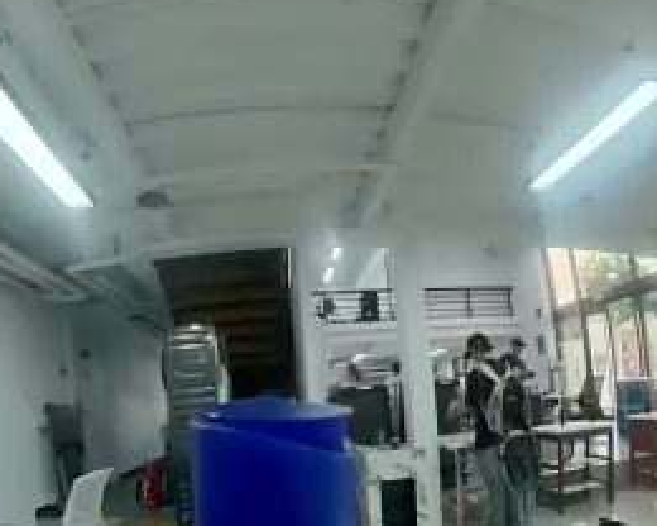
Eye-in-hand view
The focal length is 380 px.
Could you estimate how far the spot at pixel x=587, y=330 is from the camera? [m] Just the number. 4.606
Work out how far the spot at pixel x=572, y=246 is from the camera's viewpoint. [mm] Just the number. 3916
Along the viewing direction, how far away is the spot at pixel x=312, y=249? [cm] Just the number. 383.2
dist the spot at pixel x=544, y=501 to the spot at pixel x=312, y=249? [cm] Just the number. 337.1
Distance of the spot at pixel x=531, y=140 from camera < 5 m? Yes
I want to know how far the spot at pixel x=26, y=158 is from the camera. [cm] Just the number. 176.3
